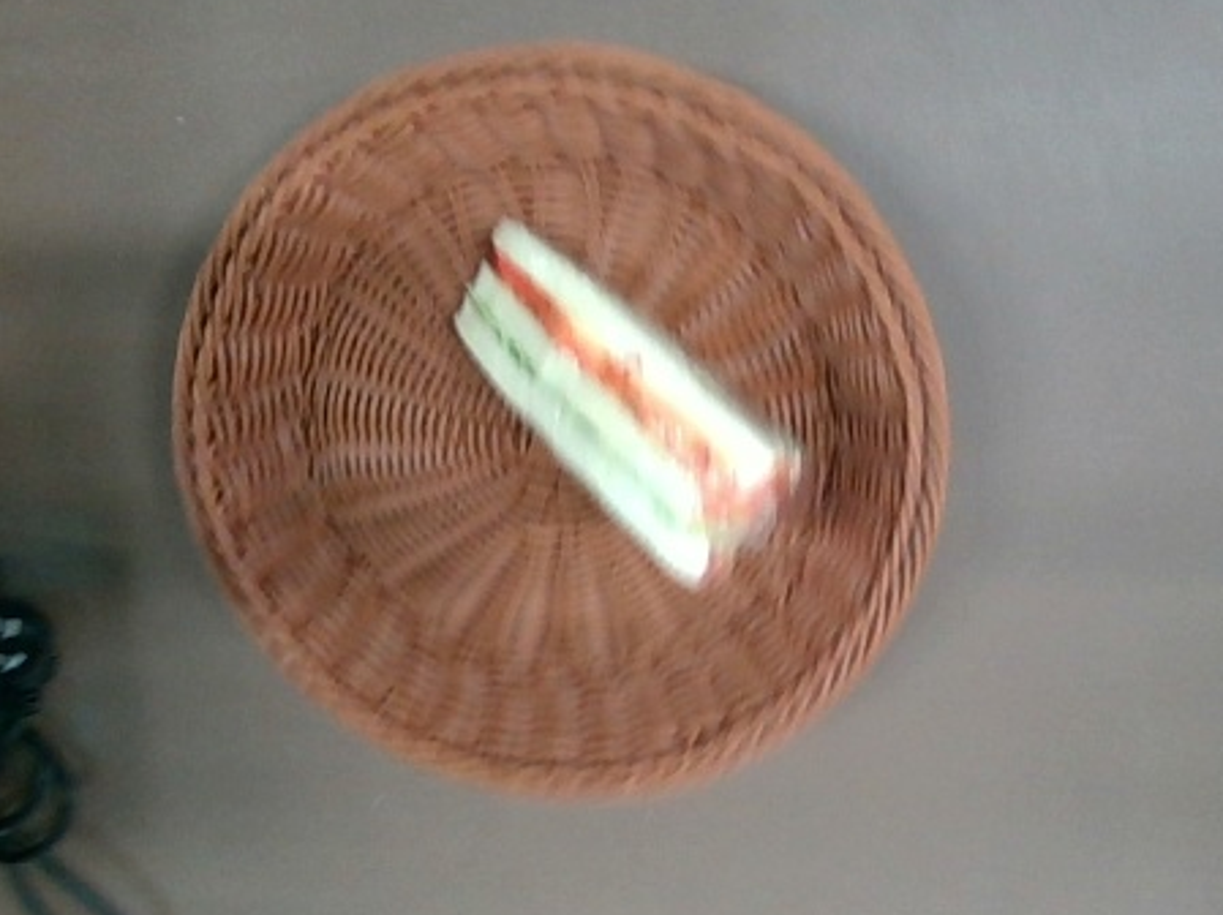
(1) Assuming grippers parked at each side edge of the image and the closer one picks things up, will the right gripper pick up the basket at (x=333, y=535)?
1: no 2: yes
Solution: 1: no
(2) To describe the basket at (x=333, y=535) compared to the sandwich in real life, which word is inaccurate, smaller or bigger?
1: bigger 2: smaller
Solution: 2: smaller
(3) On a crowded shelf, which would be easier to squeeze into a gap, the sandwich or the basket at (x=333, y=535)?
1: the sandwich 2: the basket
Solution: 1: the sandwich
